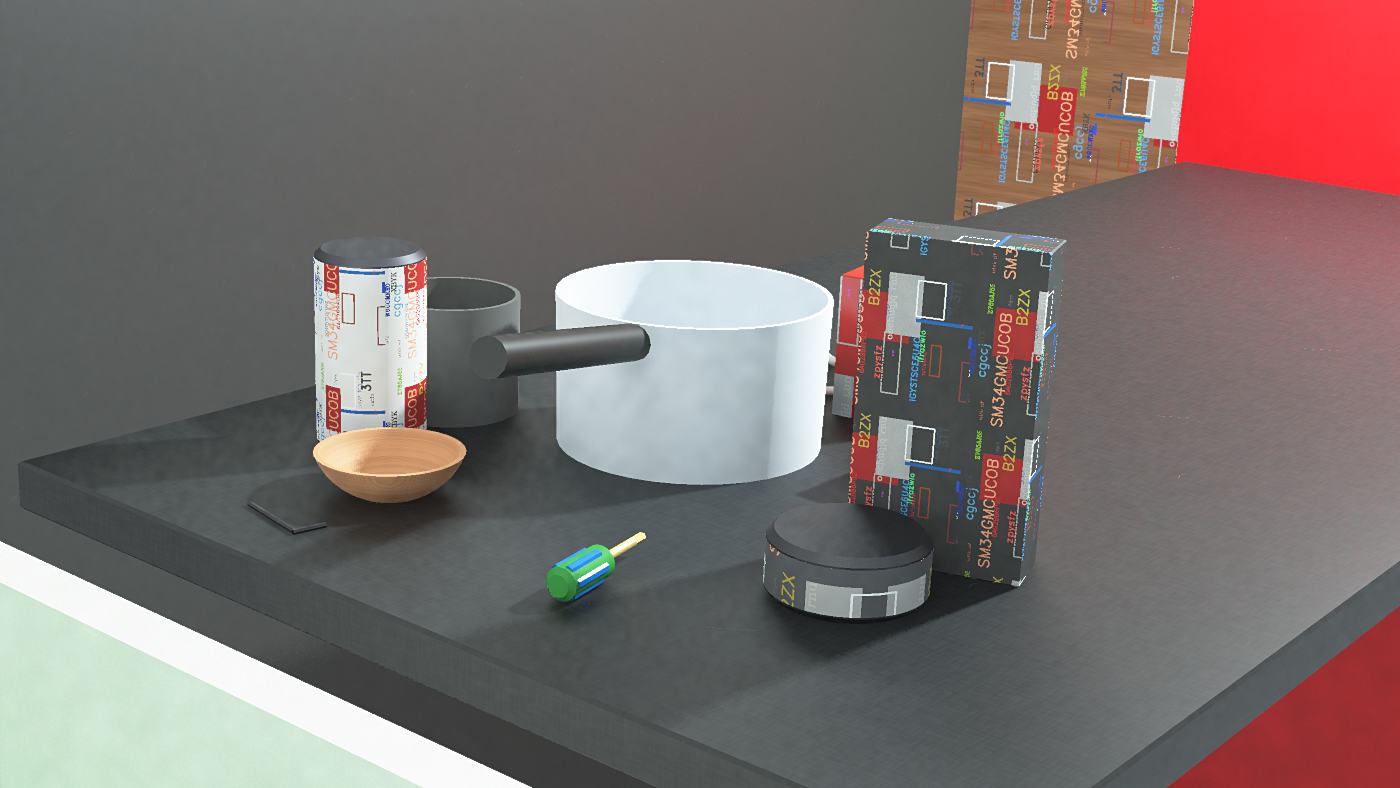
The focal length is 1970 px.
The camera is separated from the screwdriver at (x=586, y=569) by 98 cm.
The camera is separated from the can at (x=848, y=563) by 96 cm.
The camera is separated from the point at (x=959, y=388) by 101 cm.
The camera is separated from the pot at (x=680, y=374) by 113 cm.
